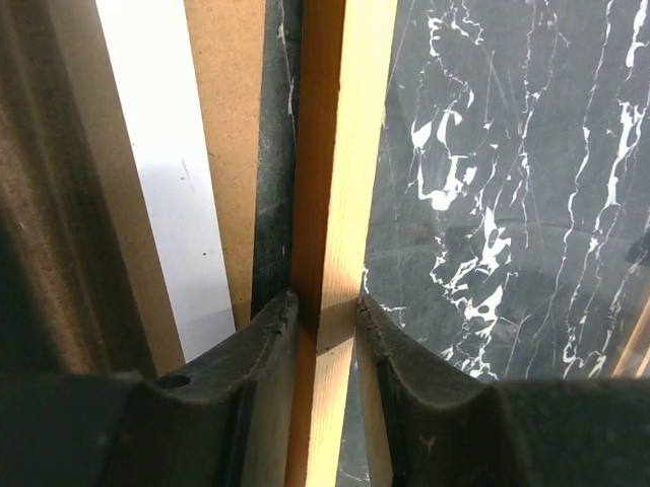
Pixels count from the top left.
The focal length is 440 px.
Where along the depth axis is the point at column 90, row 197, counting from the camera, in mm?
100 mm
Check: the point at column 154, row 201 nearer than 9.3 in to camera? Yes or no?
yes
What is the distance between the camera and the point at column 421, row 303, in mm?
193 mm
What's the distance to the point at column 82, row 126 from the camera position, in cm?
9.4 cm
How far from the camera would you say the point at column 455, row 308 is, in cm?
20.9 cm
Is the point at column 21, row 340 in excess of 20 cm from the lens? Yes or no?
no
